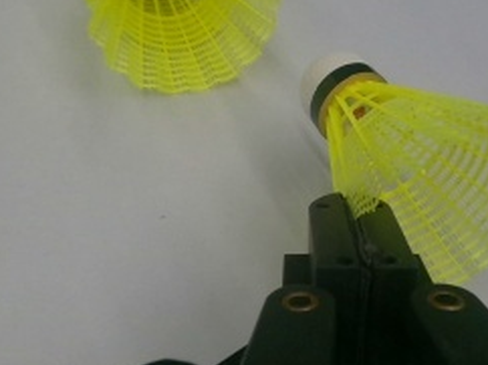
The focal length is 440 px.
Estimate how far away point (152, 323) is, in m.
0.127
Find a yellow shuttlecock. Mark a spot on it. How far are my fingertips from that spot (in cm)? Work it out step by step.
Where the fingertips would meet: pixel (342, 227), depth ≈ 11.2 cm
Yellow shuttlecock: pixel (182, 25), depth ≈ 17.7 cm
Ahead = object depth - fingertip depth = 17.7 - 11.2 = 6.5 cm
Right of the fingertips ≈ -5.9 cm
Down from the fingertips ≈ -7.8 cm
Straight-line distance = sqrt(ahead^2 + right^2 + down^2) = sqrt(6.5^2 + (-5.9)^2 + (-7.8)^2) = 11.7 cm
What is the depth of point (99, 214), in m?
0.139
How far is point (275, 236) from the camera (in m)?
0.150
